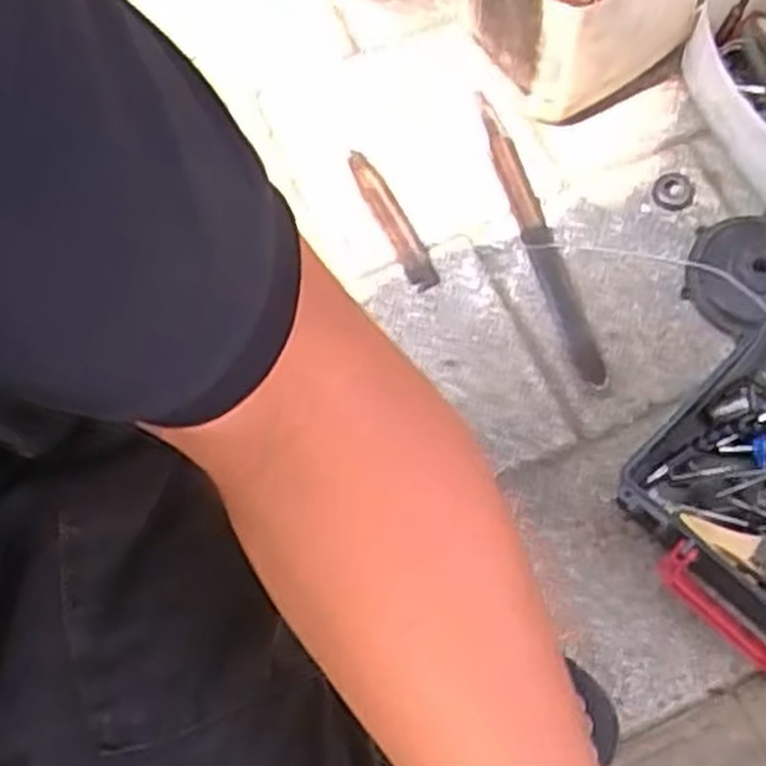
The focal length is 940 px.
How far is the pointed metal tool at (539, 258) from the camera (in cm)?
93.8
